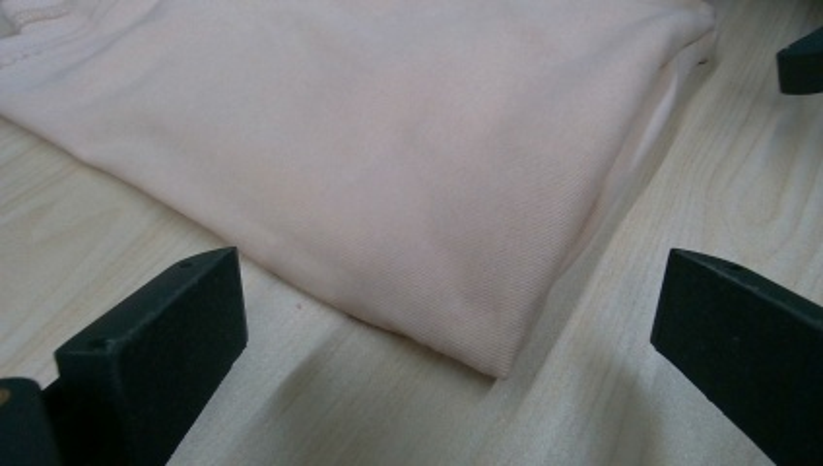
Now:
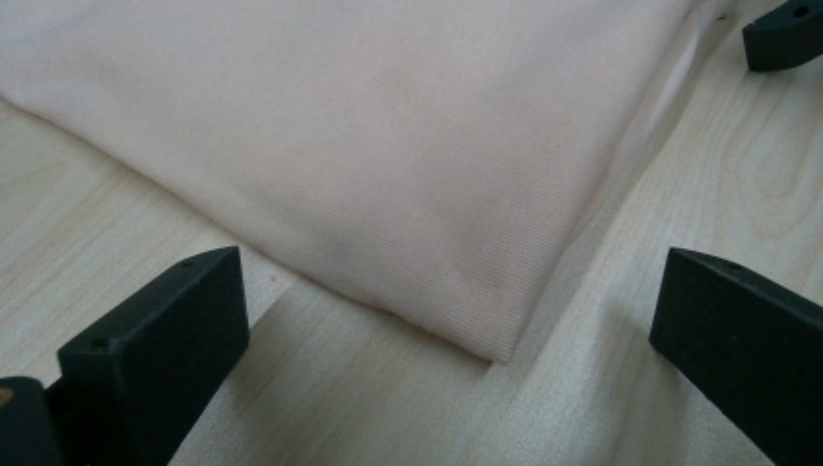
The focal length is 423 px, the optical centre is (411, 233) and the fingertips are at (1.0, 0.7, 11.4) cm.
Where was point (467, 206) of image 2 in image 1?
[469, 239]
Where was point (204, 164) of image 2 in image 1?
[239, 206]
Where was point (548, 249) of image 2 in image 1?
[541, 275]
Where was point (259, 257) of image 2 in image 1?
[286, 287]
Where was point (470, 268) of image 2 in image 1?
[472, 293]
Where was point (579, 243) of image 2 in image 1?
[574, 270]
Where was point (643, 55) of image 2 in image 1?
[623, 101]
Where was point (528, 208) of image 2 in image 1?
[523, 239]
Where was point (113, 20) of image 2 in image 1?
[164, 85]
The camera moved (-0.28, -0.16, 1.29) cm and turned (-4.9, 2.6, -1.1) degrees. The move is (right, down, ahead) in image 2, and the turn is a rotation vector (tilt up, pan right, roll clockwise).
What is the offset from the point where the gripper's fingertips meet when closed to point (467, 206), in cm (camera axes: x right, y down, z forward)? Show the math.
Match in image 1: (469, 239)
Lens distortion: small
Without the rotation = (469, 239) rotated by (4.9, -2.6, 1.1) degrees = (450, 204)
Shift in x = 450 − 467 = -17 px
Pixels from centre = 450 − 411 = 39 px
Depth = (focal length × move right − pixels from centre × move ahead) / shift = (423 × (-0.28) − 39 × 1.29) / (-17) = (-118.44 − 50.31) / (-17) = -168.75 / (-17) = 9.9 cm
Right of the camera = (x − centre x) × depth / focal length = (467 − 411) × 9.9 / 423 = 1.3 cm
Down from the camera = (y − centre y) × depth / focal length = (206 − 233) × 9.9 / 423 = -0.6 cm
Offset = (right, down, depth) − fingertips = (1.3, -0.6, 9.9) − (1.0, 0.7, 11.4) = (0.3, -1.3, -1.5) cm
Between the fingers? maybe
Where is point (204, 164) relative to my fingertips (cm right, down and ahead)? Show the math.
Match in image 1: (239, 206)
Lens distortion: small
Without the rotation = (239, 206) rotated by (4.9, -2.6, 1.1) degrees = (215, 165)
Shift in x = 215 − 204 = 11 px
Pixels from centre = 215 − 411 = -196 px
Depth = (focal length × move right − pixels from centre × move ahead) / shift = (423 × (-0.28) − (-196) × 1.29) / 11 = (-118.44 − (-252.84)) / 11 = 134.4 / 11 = 12.2 cm
Right of the camera = (x − centre x) × depth / focal length = (204 − 411) × 12.2 / 423 = -6.0 cm
Down from the camera = (y − centre y) × depth / focal length = (164 − 233) × 12.2 / 423 = -2.0 cm
Offset = (right, down, depth) − fingertips = (-6.0, -2.0, 12.2) − (1.0, 0.7, 11.4) = (-7.0, -2.7, 0.8) cm
Between the fingers? no
